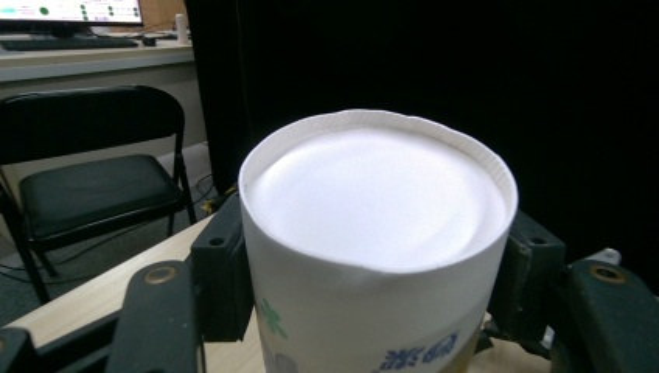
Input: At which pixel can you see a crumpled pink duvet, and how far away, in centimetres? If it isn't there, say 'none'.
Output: none
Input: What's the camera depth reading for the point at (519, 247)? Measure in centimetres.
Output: About 7.3 cm.
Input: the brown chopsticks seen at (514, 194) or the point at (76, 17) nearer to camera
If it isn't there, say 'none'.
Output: none
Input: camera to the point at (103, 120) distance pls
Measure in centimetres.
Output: About 81.9 cm.
